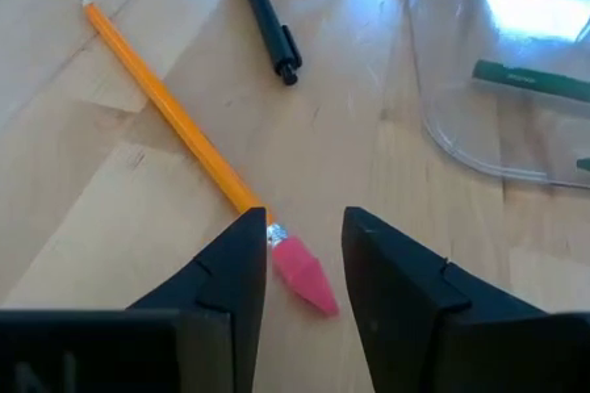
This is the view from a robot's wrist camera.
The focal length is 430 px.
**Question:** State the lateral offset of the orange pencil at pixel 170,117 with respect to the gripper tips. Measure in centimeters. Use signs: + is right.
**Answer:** -4.8

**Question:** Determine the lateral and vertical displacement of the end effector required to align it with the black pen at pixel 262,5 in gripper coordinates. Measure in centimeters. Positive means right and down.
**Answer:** [-1.2, -5.6]

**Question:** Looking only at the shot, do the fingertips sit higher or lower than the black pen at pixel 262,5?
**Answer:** lower

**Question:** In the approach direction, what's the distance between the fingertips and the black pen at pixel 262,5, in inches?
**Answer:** 5.1

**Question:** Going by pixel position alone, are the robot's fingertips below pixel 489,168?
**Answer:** yes

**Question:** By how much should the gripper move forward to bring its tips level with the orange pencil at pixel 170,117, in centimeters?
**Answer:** 6.7

